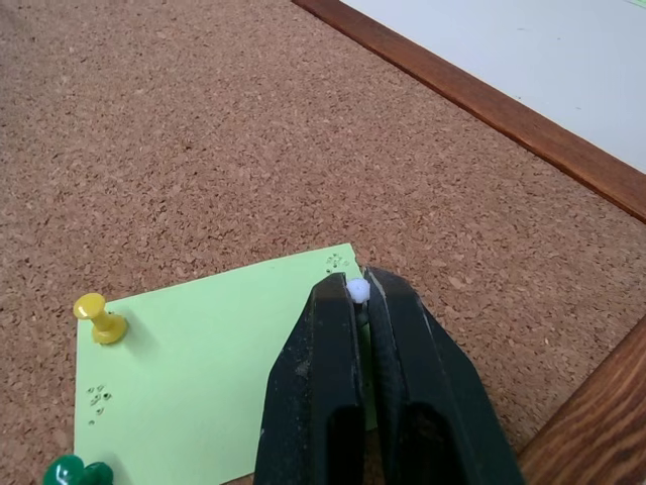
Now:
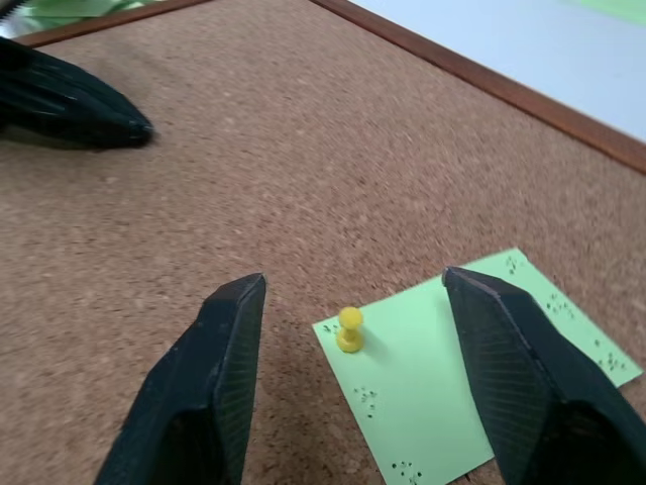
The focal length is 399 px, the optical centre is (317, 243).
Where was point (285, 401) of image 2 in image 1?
[14, 403]
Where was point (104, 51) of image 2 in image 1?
out of view
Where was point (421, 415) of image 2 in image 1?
[165, 417]
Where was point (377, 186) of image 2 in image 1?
[204, 151]
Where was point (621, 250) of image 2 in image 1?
[457, 220]
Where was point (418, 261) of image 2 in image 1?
[222, 236]
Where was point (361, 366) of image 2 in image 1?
[112, 361]
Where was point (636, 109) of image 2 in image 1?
[529, 65]
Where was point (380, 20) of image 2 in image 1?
out of view
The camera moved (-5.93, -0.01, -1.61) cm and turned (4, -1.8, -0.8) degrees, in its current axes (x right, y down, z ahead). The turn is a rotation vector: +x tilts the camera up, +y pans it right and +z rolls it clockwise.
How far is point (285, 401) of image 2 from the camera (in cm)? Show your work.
Match in image 1: (14, 403)
Lens distortion: small
Corrected for the turn = (14, 403) rotated by (-4, 1.8, 0.8) degrees = (22, 428)
Disparity in x = 22 - 285 = -263 px
Pixels from centre = 22 - 317 = -295 px
Depth = (focal length * move right - pixels from centre * move ahead) / disparity = (399 * (-5.93) - (-295) * (-1.61)) / (-263) = (-2366.07 - 474.95) / (-263) = -2841.02 / (-263) = 10.8 cm
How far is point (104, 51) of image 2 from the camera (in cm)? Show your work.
Match in image 1: out of view, so can't triangulate
Depth by eye: about 24.3 cm
